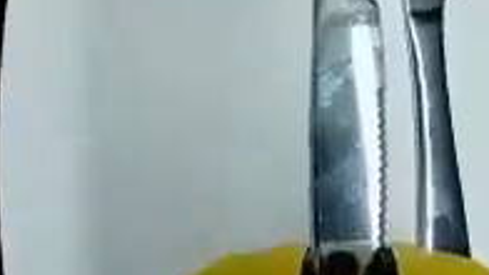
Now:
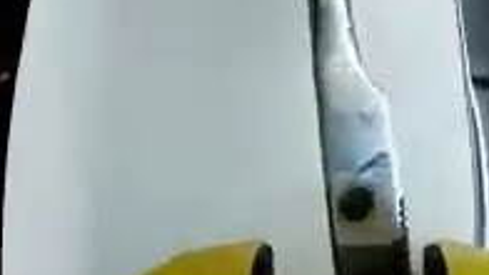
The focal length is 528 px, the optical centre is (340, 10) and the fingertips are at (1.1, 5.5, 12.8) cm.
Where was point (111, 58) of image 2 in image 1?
[91, 6]
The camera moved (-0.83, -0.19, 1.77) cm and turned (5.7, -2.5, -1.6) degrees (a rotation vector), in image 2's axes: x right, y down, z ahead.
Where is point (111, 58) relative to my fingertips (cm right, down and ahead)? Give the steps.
In image 1: (91, 6)
Lens distortion: too large to triangulate
Depth by eye ≈ 15.0 cm
Right of the camera ≈ -7.0 cm
Down from the camera ≈ 1.5 cm
Offset = (right, down, depth) - fingertips = (-7.0, 1.5, 15.0) - (1.1, 5.5, 12.8) = (-8.1, -4.0, 2.2) cm
Between the fingers? no
